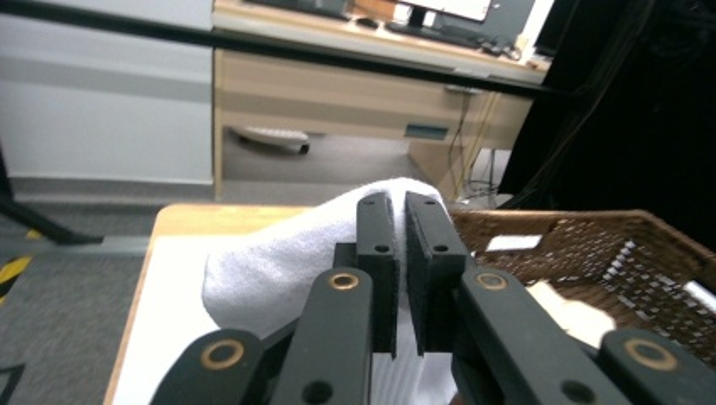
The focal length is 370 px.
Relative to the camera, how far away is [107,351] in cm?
92.5

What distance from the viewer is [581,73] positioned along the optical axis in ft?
4.656

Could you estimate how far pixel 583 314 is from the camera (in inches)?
16.84

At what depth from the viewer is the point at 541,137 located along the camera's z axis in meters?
1.589

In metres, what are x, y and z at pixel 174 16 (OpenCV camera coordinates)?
(-0.597, -0.608, 1.182)

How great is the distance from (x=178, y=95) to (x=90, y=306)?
2.406 feet

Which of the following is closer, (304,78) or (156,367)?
(156,367)

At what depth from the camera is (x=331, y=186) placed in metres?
1.823

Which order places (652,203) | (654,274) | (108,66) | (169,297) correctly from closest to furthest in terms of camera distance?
(169,297) → (654,274) → (108,66) → (652,203)

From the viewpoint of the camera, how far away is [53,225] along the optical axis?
114.1 centimetres

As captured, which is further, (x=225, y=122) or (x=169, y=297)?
(x=225, y=122)

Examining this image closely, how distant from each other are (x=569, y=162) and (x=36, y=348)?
6.084 feet

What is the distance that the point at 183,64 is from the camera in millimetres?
1240

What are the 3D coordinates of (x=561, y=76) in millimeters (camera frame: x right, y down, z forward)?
(795, -494, 1427)

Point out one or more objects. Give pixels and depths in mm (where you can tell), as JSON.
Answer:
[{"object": "wicker basket", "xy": [593, 245], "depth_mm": 468}, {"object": "white sock", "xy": [279, 272]}]

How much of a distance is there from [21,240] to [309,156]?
50.04 inches

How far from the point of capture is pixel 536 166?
65.33 inches

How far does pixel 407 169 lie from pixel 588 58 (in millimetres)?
1043
